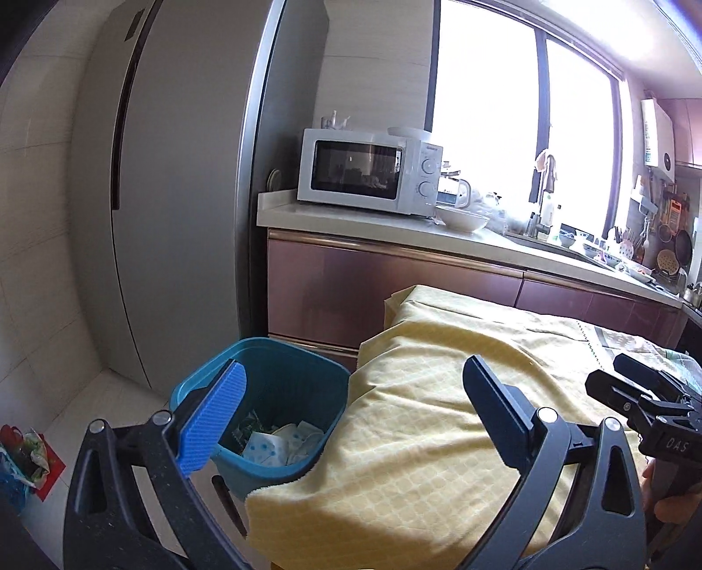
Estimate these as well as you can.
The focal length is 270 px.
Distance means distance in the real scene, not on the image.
range the point at <423, 92> to the point at <416, 496>: 134.6 cm.
lens-to-yellow cloth at <438, 439> distance: 19.0 cm.
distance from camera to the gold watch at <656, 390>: Not visible.
the white bowl at <460, 219> depth estimate: 76.9 cm.
